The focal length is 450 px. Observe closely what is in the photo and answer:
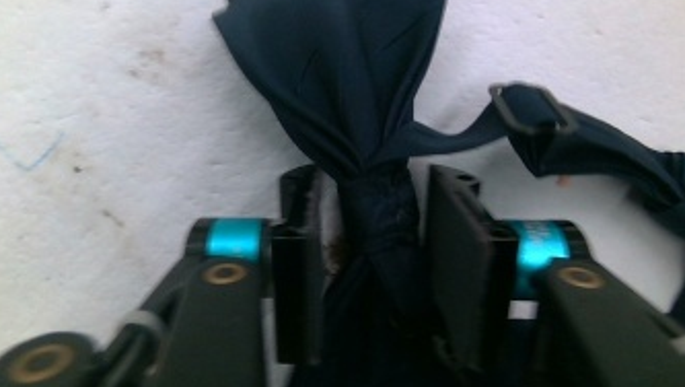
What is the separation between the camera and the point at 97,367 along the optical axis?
0.053 m

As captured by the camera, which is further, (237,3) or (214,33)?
(214,33)

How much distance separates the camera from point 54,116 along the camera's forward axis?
0.114 m

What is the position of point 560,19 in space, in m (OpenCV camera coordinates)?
(0.057, -0.045, 0.116)

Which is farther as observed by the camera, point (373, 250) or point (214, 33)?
point (214, 33)

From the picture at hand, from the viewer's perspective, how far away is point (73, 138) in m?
0.114

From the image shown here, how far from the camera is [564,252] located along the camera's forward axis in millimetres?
74

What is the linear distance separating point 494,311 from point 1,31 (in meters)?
0.138

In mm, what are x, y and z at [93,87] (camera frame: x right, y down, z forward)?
(-65, -28, 114)

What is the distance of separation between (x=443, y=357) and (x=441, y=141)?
0.042m

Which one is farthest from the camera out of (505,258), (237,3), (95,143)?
(95,143)

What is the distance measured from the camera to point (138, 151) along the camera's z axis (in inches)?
4.48

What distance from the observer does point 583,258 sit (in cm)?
7.3

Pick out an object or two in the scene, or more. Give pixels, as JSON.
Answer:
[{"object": "dark navy fabric bow tie", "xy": [348, 89]}]

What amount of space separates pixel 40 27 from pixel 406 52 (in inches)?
3.86

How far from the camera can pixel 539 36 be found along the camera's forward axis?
0.116 meters

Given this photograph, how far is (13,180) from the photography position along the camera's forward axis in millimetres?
113

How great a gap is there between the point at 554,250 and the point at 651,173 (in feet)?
0.112
